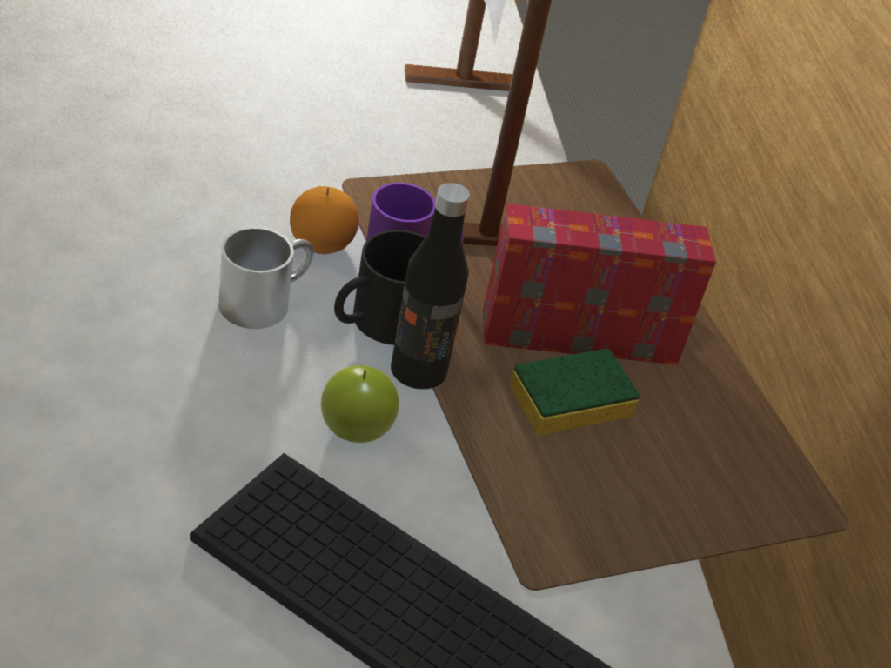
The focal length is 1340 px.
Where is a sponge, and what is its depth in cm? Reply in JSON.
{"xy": [573, 390], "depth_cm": 136.8}
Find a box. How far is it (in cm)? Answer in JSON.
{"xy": [596, 283], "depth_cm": 139.1}
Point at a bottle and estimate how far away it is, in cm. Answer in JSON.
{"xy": [432, 296], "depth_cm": 129.8}
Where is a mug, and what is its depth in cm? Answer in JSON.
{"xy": [258, 289], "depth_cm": 137.8}
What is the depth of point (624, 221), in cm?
139.9
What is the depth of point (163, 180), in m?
1.577
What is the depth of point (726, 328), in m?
2.029
